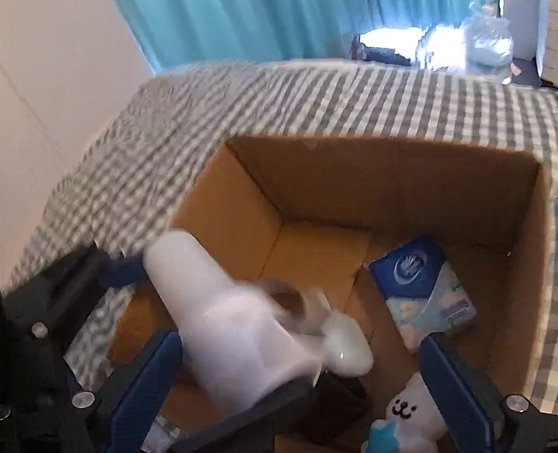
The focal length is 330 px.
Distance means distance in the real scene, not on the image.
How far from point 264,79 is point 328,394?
47.3 centimetres

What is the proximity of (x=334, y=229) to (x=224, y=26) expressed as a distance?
3.491ft

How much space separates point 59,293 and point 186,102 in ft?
1.530

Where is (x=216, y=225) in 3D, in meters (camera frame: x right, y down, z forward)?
(-0.048, -0.001, 0.250)

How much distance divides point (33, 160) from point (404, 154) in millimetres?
764

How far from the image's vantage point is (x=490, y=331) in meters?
0.183

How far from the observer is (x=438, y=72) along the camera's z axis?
1.195 ft

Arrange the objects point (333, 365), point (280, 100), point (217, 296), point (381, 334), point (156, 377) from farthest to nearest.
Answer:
point (280, 100), point (381, 334), point (333, 365), point (217, 296), point (156, 377)

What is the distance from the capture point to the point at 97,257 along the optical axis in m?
0.161

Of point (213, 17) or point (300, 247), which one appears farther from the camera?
point (213, 17)

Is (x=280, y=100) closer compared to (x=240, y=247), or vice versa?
(x=240, y=247)

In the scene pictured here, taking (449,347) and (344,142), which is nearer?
(449,347)

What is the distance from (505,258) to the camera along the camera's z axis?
204mm

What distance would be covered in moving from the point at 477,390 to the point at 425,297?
0.138m

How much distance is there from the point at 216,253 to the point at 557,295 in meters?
0.260

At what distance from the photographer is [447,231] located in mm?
221

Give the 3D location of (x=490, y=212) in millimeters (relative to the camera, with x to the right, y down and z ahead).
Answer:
(135, -11, 180)

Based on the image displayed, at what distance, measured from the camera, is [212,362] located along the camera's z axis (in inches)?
3.90

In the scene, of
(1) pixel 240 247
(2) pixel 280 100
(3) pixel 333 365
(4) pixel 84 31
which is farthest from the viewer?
(4) pixel 84 31

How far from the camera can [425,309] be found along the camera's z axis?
0.196 meters

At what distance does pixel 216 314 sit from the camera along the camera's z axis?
10.7 cm

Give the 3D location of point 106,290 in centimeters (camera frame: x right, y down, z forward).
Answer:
(-9.2, 3.2, 15.5)

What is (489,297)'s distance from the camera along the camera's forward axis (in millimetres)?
196
